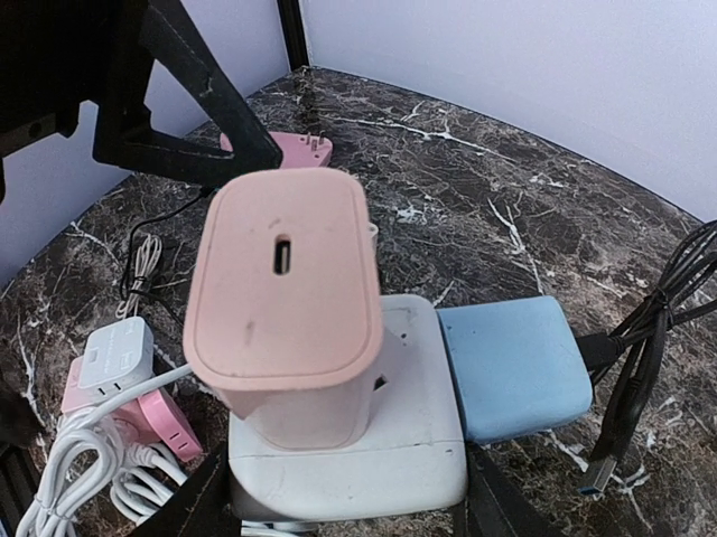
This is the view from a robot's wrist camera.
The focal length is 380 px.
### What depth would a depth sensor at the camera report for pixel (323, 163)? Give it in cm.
43.1

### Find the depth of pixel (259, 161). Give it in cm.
10.3

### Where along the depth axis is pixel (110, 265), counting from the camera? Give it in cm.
40.0

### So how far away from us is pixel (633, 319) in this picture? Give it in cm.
12.0

